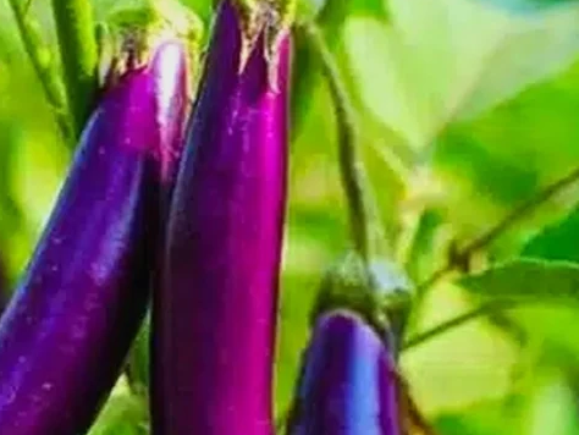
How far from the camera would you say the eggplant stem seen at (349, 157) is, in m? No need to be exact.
1.3 m
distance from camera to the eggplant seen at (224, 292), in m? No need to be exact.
1.2 m
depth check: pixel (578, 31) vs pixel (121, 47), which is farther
pixel (578, 31)
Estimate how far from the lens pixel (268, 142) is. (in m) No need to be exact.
1.2 m
